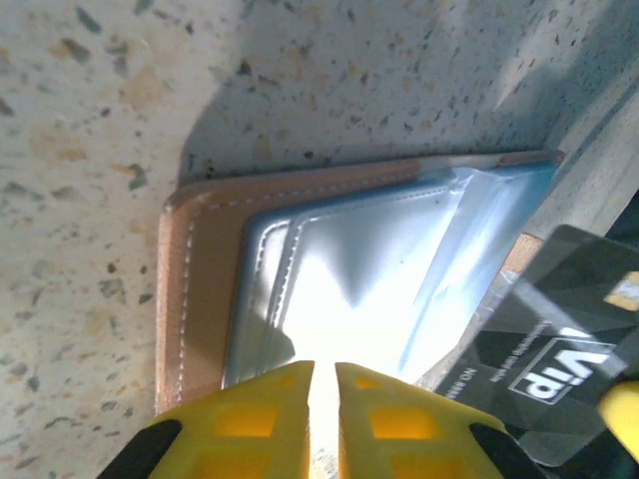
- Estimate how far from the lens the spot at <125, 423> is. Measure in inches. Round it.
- 3 inches
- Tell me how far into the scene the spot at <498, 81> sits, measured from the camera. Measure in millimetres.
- 100 millimetres
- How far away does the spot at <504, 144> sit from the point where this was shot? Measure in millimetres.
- 124 millimetres
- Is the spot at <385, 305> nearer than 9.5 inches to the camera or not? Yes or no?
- yes
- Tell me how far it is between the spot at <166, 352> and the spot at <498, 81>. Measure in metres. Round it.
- 0.10 metres
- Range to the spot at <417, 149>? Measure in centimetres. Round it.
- 9 centimetres
